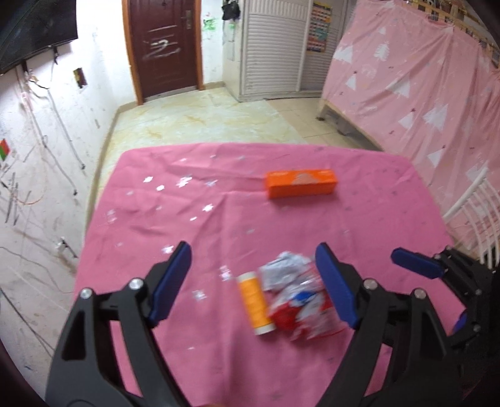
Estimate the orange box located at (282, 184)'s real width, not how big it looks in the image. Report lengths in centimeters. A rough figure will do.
3 centimeters
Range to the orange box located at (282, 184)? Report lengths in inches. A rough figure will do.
9 inches
